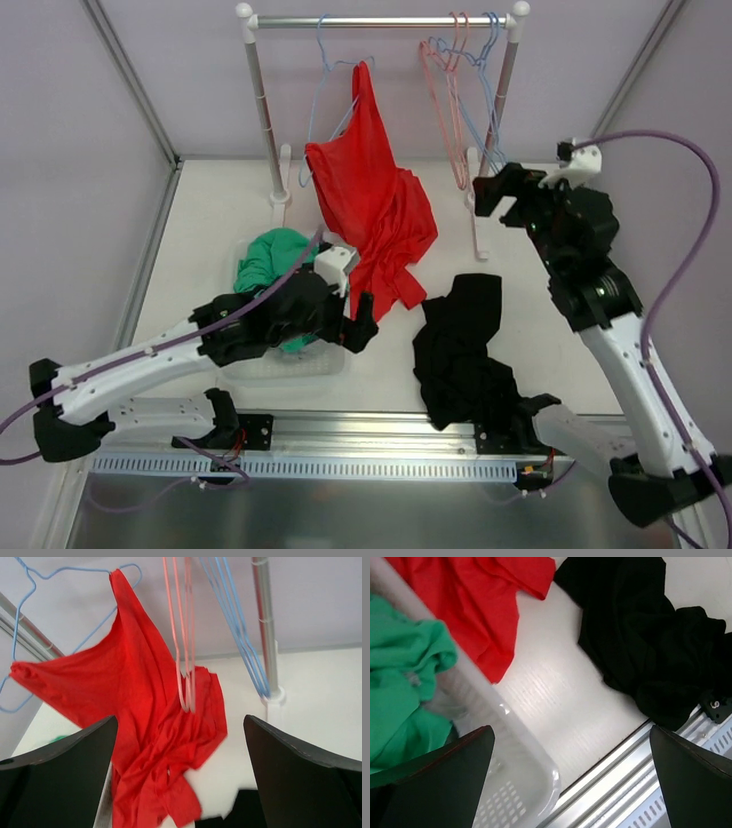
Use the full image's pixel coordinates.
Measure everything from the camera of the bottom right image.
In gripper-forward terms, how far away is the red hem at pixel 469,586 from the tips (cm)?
21.7cm
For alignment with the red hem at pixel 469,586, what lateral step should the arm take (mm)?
Left 120mm
